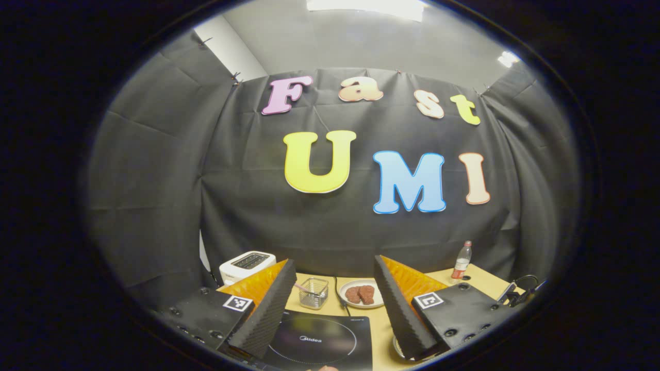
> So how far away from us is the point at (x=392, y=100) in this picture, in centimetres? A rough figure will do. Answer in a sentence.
The distance from the camera to the point at (x=392, y=100) is 80cm.
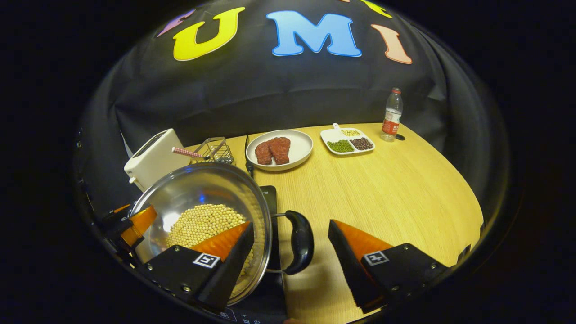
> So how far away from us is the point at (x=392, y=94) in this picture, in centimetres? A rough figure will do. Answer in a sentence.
The distance from the camera to the point at (x=392, y=94) is 33cm.
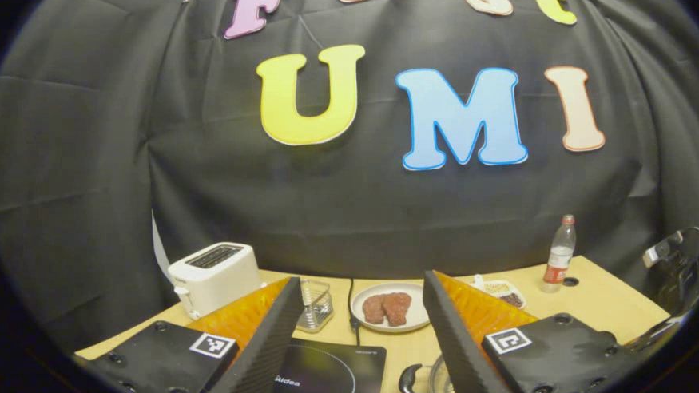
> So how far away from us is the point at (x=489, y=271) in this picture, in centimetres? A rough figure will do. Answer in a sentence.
The distance from the camera to the point at (x=489, y=271) is 68cm.
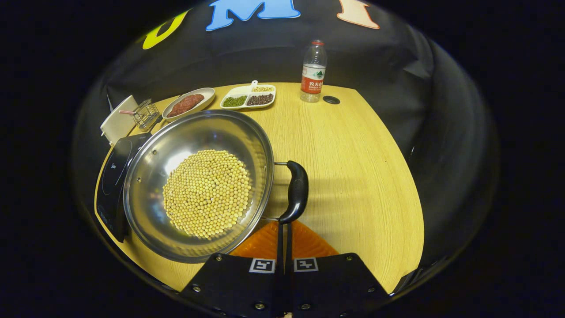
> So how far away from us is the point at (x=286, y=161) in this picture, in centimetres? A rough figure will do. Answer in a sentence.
The distance from the camera to the point at (x=286, y=161) is 24cm.
